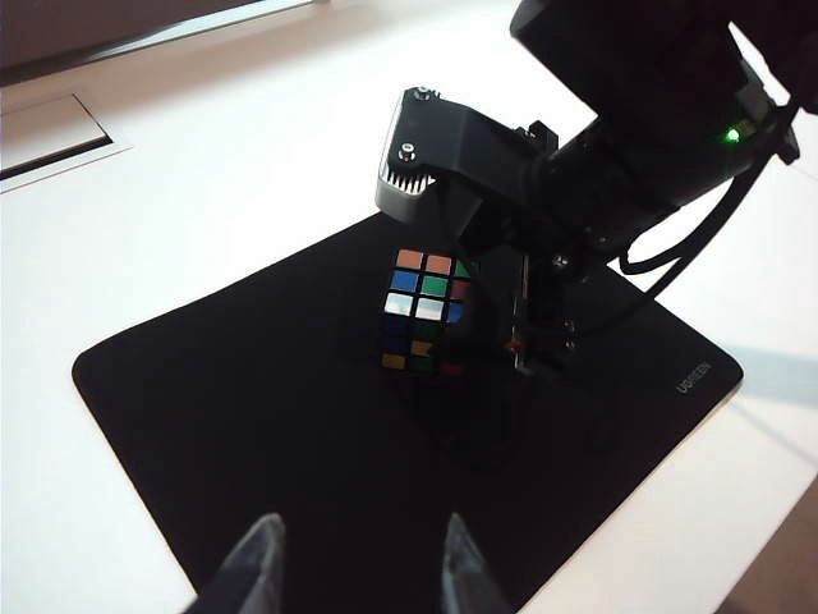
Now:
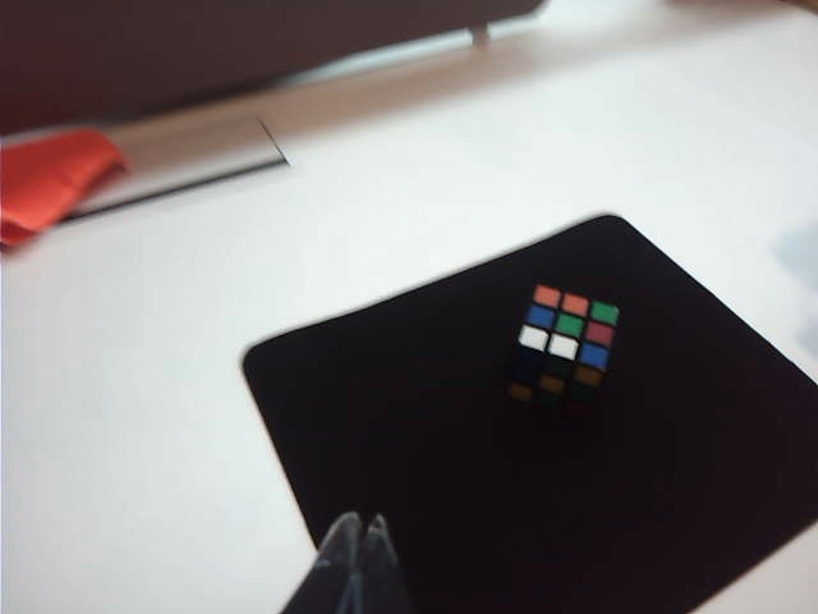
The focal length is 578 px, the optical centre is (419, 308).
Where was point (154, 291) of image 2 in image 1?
out of view
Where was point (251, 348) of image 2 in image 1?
[83, 356]
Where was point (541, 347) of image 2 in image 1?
[407, 312]
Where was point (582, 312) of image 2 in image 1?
[446, 271]
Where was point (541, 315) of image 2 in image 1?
[405, 280]
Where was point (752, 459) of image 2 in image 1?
[621, 394]
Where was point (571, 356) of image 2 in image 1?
[438, 316]
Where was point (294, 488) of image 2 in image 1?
[150, 505]
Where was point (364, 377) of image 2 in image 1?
[223, 370]
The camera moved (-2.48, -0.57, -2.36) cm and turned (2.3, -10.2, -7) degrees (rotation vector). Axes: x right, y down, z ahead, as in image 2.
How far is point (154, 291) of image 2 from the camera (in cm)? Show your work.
Match in image 1: out of view, so can't triangulate
Depth ≈ 47.3 cm
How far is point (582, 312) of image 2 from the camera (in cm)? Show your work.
Match in image 1: (446, 271)
Lens distortion: small
Without the rotation = (446, 271) rotated by (-2.3, 10.2, 7) degrees = (554, 304)
Disparity in x = 554 - 582 = -28 px
Pixels from centre = 554 - 419 = 135 px
Depth = (focal length × move right - pixels from centre × move ahead) / disparity = (578 × (-2.48) - 135 × (-2.36)) / (-28) = (-1433.44 - (-318.6)) / (-28) = -1114.84 / (-28) = 39.8 cm
